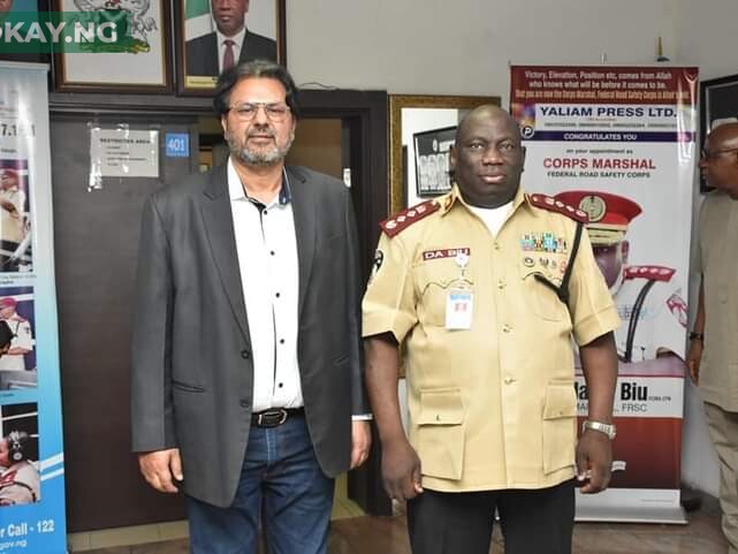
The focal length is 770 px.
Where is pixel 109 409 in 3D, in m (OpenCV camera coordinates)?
(-1.14, 0.58, 3.40)

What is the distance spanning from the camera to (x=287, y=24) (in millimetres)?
3316

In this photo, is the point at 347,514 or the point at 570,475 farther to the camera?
the point at 347,514

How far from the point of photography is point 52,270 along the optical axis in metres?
3.00

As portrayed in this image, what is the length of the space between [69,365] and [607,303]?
247 centimetres

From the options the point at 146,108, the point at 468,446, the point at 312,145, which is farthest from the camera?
the point at 312,145

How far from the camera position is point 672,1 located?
148 inches

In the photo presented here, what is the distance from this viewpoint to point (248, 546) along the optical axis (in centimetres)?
180

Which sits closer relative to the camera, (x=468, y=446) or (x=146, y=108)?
(x=468, y=446)

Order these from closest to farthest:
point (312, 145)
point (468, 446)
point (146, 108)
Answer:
1. point (468, 446)
2. point (146, 108)
3. point (312, 145)

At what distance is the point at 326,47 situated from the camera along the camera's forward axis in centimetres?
337

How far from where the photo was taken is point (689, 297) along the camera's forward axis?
11.9ft

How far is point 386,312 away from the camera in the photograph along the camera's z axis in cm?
169

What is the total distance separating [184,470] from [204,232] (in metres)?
0.53

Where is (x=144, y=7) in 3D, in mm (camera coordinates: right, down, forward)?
(-929, -1115, 3193)

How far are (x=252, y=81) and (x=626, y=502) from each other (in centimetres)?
257

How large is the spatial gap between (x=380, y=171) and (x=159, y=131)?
0.99 m

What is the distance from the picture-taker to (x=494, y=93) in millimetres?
3563

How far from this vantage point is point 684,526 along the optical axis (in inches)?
131

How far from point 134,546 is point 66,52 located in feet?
6.81

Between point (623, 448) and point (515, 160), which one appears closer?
point (515, 160)

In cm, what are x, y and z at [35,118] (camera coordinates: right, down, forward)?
(-128, -61, 295)

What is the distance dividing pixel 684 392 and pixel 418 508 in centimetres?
234
